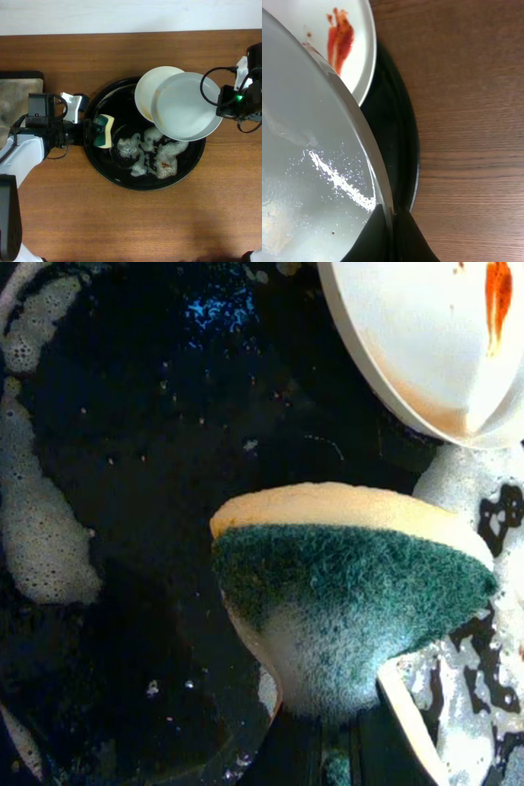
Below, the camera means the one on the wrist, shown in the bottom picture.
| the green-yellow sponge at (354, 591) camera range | 7.7 cm. |
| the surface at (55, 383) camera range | 15.0 cm. |
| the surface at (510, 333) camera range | 26.8 cm. |
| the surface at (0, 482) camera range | 13.9 cm. |
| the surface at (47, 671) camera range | 13.6 cm. |
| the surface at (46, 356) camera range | 15.0 cm. |
